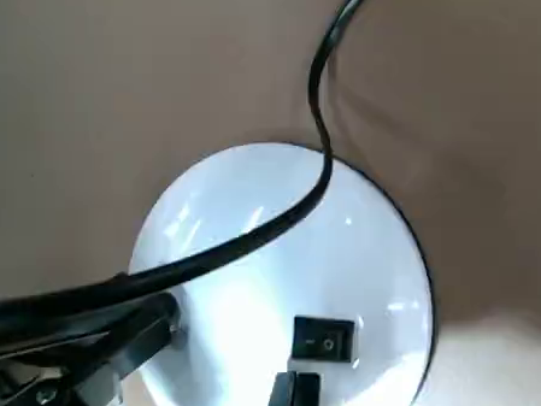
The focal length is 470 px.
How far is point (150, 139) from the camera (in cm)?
22.7
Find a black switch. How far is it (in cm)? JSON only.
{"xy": [325, 342], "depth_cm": 18.0}
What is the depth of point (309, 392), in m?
0.136
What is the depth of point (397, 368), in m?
0.174
